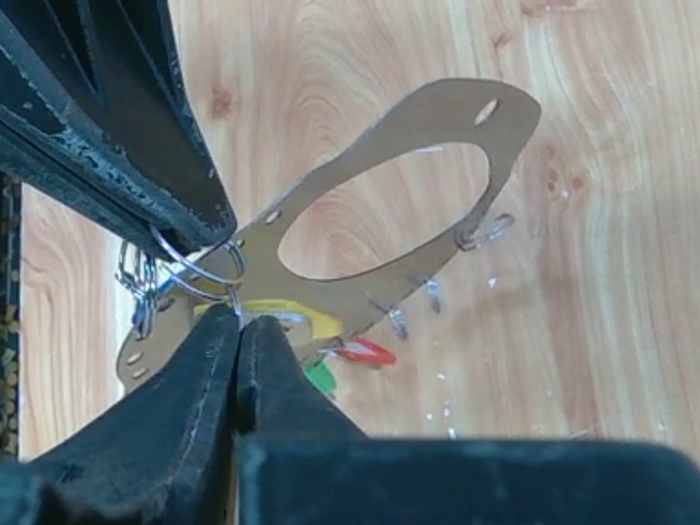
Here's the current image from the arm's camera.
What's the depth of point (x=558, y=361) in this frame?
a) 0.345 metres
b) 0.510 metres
a
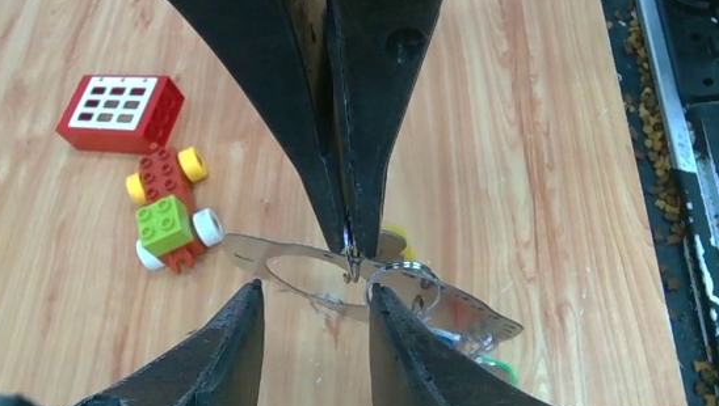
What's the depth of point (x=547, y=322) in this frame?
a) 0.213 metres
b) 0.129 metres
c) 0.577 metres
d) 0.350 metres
d
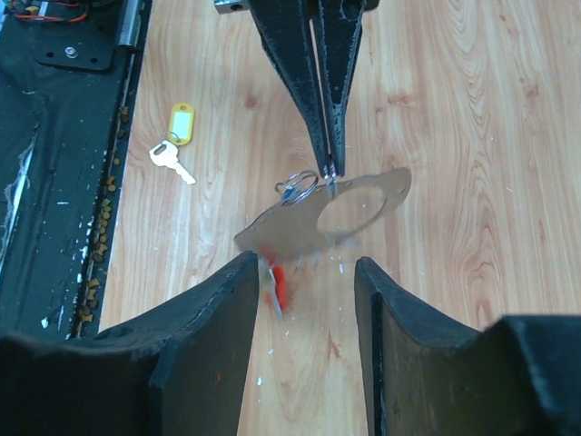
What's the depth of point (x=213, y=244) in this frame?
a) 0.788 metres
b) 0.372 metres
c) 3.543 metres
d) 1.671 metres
b
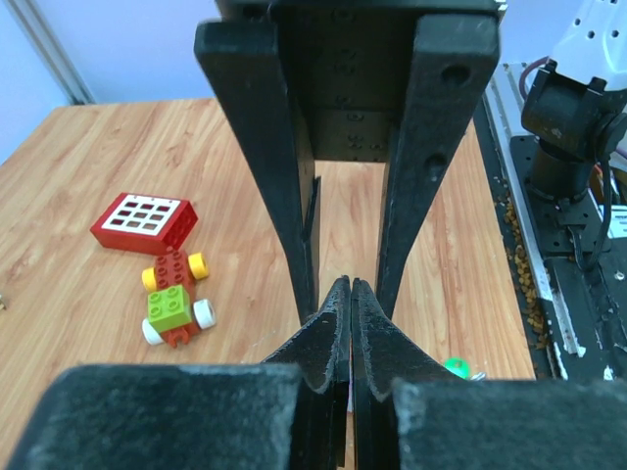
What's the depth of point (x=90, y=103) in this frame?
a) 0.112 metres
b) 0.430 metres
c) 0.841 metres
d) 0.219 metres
c
